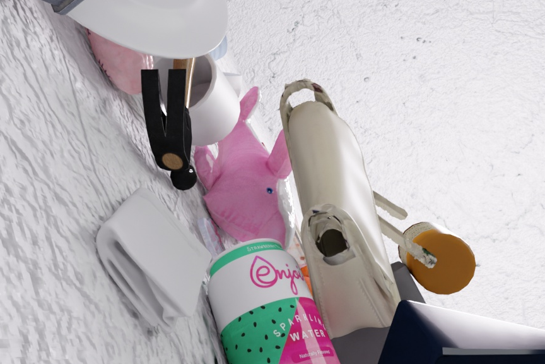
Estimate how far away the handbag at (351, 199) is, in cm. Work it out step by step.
Endpoints: (305, 79), (362, 329)
True size ≈ 26.0 cm
Size in the image = √((362 - 305)² + (329 - 79)²) = 256 px
Focal length ≈ 580 px
Depth = focal length × true size / size in the image = 580 × 26.0 / 256 = 58.9 cm
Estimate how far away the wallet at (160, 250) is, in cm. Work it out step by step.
Endpoints: (106, 219), (193, 312)
True size ≈ 8.9 cm
Size in the image = √((193 - 106)² + (312 - 219)²) = 127 px
Depth = focal length × true size / size in the image = 580 × 8.9 / 127 = 40.6 cm
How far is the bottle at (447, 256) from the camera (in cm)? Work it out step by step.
Endpoints: (407, 228), (465, 287)
True size ≈ 10.0 cm
Size in the image = √((465 - 407)² + (287 - 228)²) = 83 px
Depth = focal length × true size / size in the image = 580 × 10.0 / 83 = 69.9 cm
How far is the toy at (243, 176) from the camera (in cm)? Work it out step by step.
Endpoints: (246, 92), (285, 248)
True size ≈ 20.9 cm
Size in the image = √((285 - 246)² + (248 - 92)²) = 161 px
Depth = focal length × true size / size in the image = 580 × 20.9 / 161 = 75.3 cm
